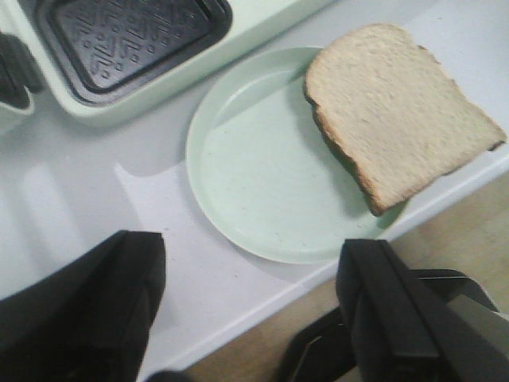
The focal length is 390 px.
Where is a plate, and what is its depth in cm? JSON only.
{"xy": [271, 186], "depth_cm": 31.8}
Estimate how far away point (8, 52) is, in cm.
27.2
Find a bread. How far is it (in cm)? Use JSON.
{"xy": [390, 109], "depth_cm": 29.9}
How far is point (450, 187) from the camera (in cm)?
31.8
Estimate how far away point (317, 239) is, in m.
0.30
